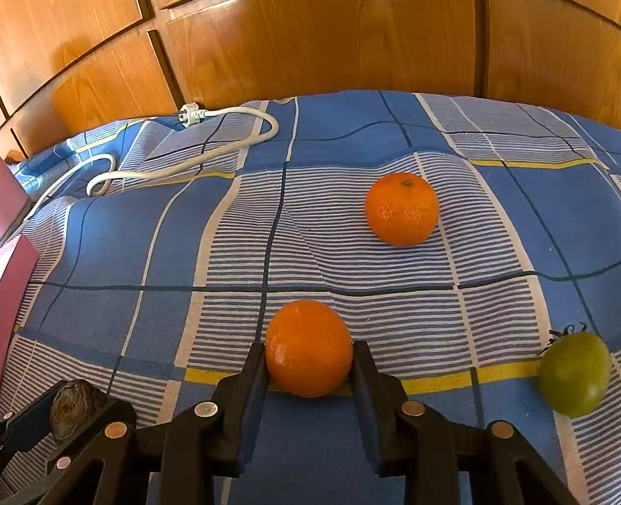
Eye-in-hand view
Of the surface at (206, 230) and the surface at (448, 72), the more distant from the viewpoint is the surface at (448, 72).
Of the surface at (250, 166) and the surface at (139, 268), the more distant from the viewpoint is the surface at (250, 166).
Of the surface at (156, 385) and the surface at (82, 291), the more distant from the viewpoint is the surface at (82, 291).
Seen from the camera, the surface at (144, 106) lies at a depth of 0.346 m.
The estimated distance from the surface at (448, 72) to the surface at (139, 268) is 0.383 m.
